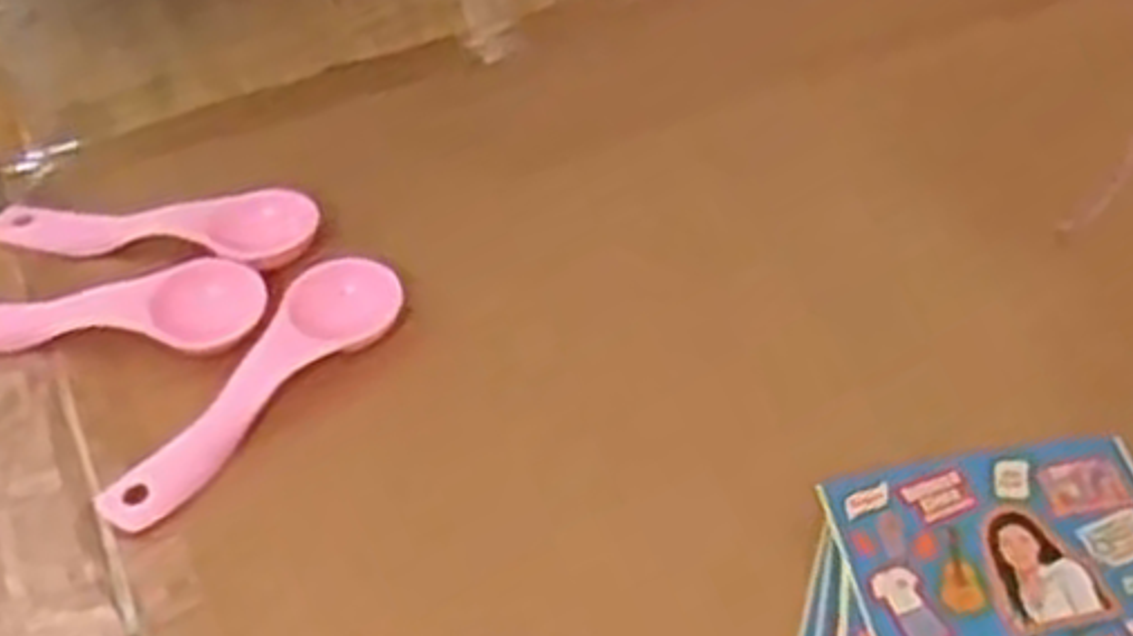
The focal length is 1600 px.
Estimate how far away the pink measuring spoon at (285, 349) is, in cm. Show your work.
Opposite edges: (97, 513), (388, 266)
Actual size parallel to the image plane ≈ 11.4 cm
Size in pixels = √((388 - 97)² + (513 - 266)²) = 382 px
Depth = focal length × actual size / size in pixels = 1600 × 11.4 / 382 = 47.7 cm
